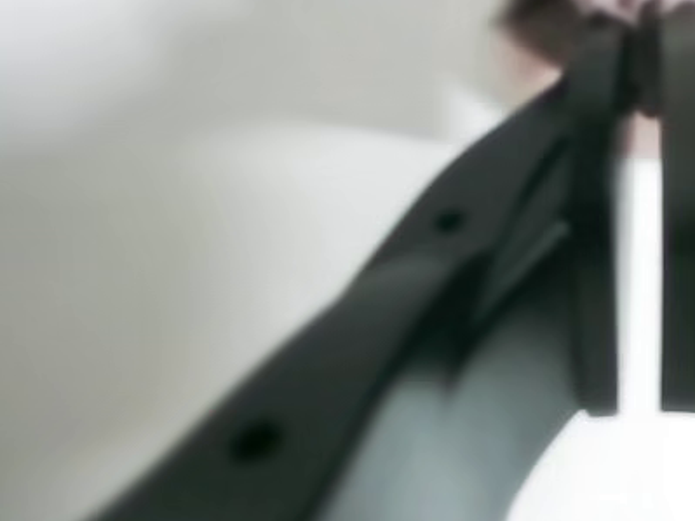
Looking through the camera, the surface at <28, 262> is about 146 millimeters away.
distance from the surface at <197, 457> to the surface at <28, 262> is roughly 83 millimeters
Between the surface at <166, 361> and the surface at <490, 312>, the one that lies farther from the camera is the surface at <166, 361>.
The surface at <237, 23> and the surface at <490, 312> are 91 millimeters apart.
